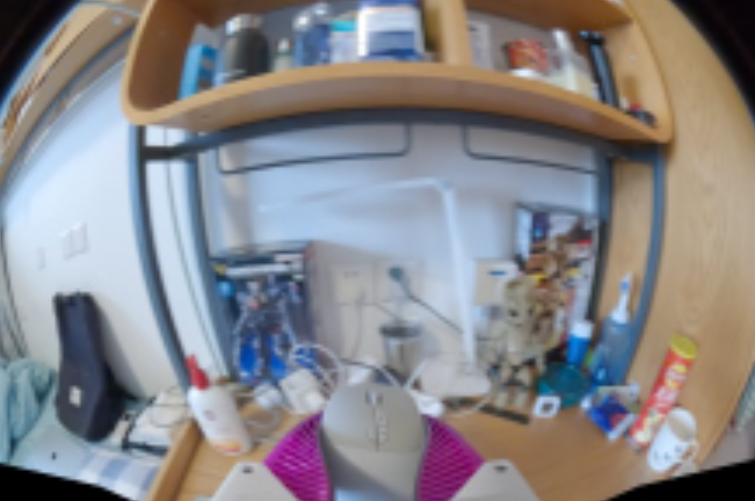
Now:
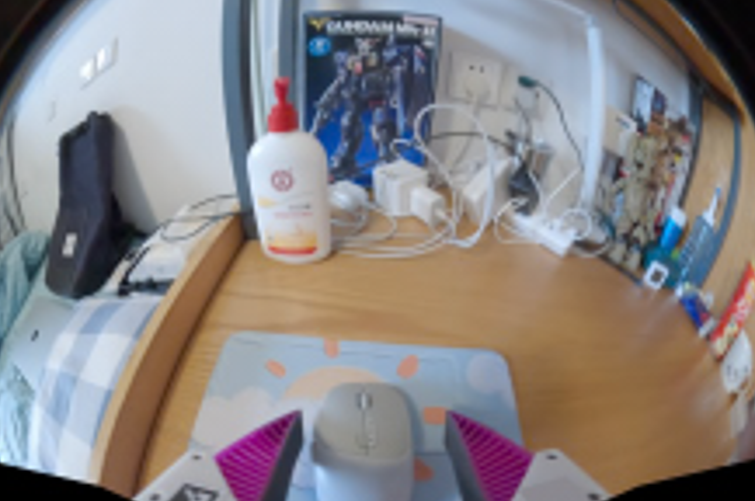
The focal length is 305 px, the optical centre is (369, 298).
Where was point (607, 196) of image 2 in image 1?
[491, 346]
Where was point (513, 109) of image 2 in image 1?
[389, 299]
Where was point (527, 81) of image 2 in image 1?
[395, 272]
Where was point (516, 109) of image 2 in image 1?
[392, 299]
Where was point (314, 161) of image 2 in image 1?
[225, 404]
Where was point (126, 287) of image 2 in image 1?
[128, 444]
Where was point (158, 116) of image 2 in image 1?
[131, 313]
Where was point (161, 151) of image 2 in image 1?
[138, 340]
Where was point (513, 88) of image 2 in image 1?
[385, 282]
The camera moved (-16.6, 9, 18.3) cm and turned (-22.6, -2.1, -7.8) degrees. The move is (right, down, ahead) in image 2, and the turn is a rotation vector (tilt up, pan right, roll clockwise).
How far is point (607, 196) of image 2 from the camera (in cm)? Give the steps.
Match in image 1: (491, 346)
Lens distortion: too large to triangulate
Estimated depth ≈ 40.0 cm
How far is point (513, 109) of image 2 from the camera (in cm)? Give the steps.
Match in image 1: (389, 299)
Lens distortion: too large to triangulate
Estimated depth ≈ 39.7 cm
